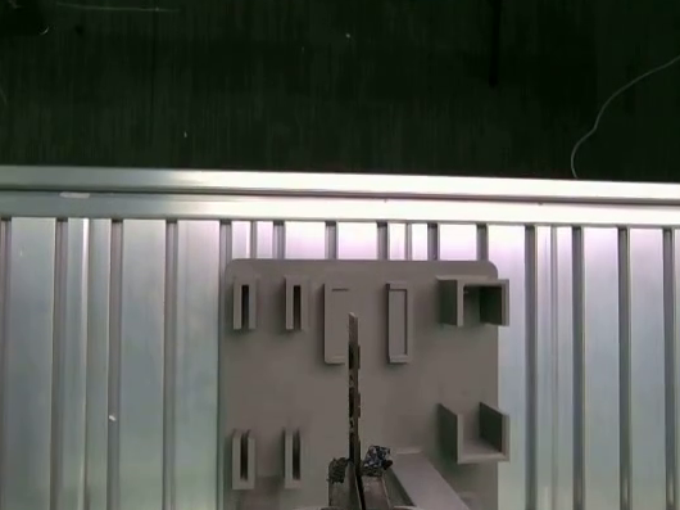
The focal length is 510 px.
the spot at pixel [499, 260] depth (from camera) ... 0.403 meters
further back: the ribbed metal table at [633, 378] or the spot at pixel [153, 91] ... the spot at pixel [153, 91]
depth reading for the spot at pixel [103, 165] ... 1.137 meters
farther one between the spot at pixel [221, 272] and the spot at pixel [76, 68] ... the spot at pixel [76, 68]
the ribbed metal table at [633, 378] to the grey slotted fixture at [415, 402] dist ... 0.183 meters
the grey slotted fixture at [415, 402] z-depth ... 0.380 meters
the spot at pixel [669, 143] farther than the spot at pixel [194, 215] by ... 0.962 meters
